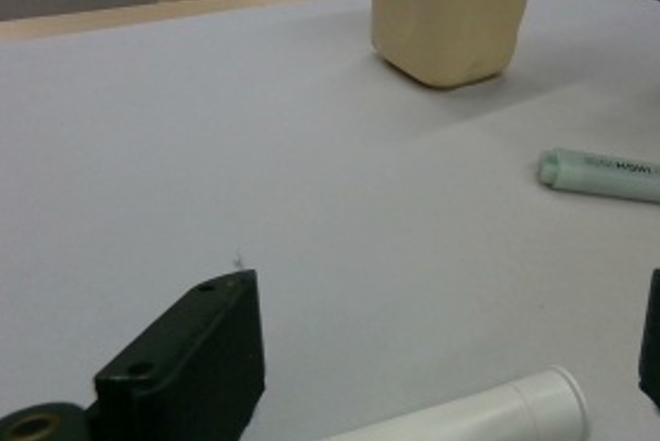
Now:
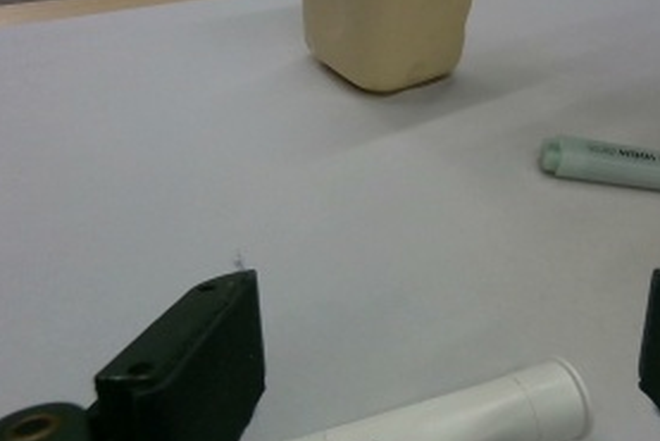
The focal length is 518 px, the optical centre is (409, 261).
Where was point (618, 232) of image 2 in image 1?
[615, 243]
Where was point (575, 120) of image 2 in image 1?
[573, 133]
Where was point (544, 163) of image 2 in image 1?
[542, 175]
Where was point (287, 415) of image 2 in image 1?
[291, 423]
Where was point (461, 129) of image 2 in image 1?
[460, 142]
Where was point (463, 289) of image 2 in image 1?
[463, 299]
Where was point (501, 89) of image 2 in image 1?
[500, 102]
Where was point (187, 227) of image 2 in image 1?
[192, 238]
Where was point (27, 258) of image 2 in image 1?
[36, 268]
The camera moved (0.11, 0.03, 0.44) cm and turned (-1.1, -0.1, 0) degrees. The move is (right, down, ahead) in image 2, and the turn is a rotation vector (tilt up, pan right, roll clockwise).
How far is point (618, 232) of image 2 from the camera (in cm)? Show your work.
In image 1: (615, 243)
Lens distortion: small
With the camera's turn undone = (615, 243) rotated by (1.1, 0.1, 0) degrees = (616, 233)
Parallax in x = 616 − 618 = -2 px, too small to triangulate
Depth by eye ≈ 24.5 cm
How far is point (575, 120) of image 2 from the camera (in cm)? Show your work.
In image 1: (573, 133)
Lens distortion: small
With the camera's turn undone = (573, 133) rotated by (1.1, 0.1, 0) degrees = (575, 122)
Parallax in y = 122 − 120 = 2 px, too small to triangulate
Depth by eye ≈ 31.9 cm
